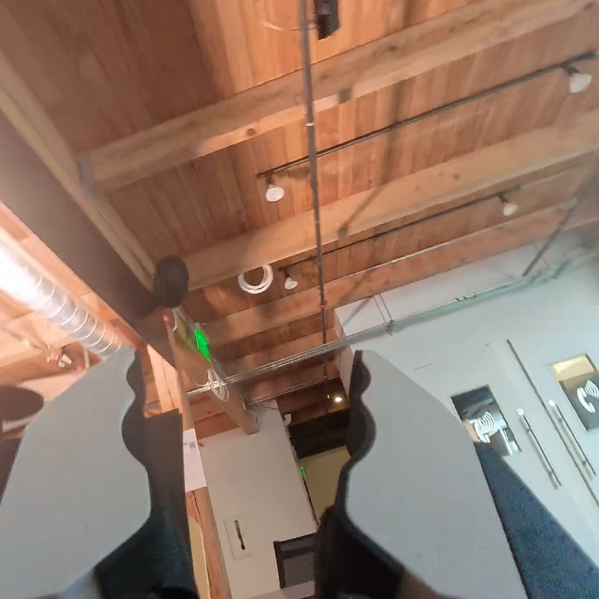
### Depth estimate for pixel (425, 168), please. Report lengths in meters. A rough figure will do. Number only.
4.0

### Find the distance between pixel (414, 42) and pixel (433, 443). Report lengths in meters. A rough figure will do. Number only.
3.1

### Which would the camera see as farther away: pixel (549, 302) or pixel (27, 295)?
pixel (549, 302)

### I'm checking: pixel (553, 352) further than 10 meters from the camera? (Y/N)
N

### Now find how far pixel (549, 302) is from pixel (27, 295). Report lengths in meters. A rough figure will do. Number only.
5.4

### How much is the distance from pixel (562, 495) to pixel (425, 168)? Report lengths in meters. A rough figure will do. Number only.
3.4

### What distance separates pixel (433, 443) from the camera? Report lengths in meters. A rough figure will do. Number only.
0.1

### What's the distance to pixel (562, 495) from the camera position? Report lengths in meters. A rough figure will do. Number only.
4.3

